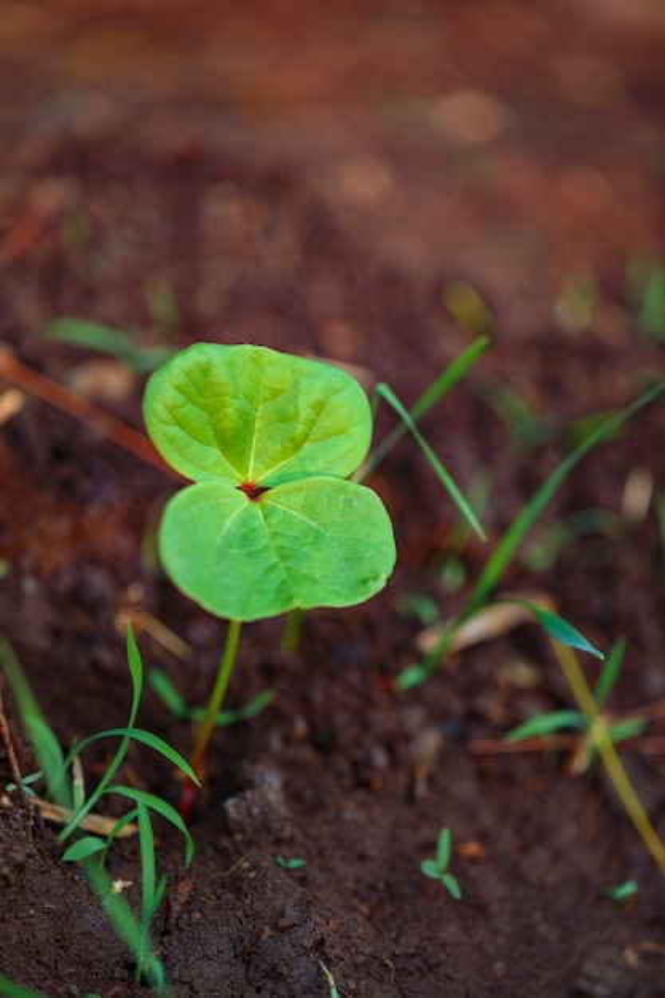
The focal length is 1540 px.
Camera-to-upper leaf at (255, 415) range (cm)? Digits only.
26.6

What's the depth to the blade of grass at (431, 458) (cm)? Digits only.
28.5

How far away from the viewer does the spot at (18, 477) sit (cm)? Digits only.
33.7

